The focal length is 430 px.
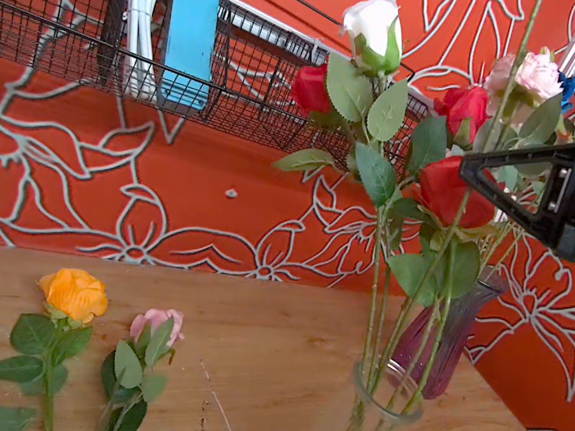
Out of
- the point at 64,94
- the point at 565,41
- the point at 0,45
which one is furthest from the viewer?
the point at 565,41

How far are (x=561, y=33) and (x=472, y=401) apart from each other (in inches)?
27.33

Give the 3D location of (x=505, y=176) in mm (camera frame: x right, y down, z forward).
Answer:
(173, -29, 319)

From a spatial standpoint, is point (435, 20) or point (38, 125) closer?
point (38, 125)

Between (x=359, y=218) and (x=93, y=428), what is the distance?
56.3 centimetres

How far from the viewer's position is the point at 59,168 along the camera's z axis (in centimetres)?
63.6

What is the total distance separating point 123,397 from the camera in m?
0.479

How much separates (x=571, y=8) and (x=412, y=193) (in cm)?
71.3

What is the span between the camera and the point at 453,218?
34.1cm

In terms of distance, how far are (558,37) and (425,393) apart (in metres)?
0.697

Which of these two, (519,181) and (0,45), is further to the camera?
(0,45)

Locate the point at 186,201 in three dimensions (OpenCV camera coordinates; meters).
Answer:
(-0.157, -0.022, 0.721)

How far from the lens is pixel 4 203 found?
63.4 centimetres

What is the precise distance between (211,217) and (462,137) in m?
0.459

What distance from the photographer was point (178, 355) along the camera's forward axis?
1.905ft

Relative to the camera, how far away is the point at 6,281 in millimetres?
581

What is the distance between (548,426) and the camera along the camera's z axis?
76.7 cm

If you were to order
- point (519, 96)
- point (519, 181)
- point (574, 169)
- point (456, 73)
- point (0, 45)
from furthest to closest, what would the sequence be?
point (456, 73)
point (0, 45)
point (519, 96)
point (519, 181)
point (574, 169)

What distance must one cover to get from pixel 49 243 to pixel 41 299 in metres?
0.126

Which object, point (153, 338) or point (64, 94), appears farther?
point (64, 94)

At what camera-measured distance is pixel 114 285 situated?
650 mm

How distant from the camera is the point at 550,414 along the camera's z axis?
767mm

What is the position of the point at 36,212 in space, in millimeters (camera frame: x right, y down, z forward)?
(-345, -4, 654)
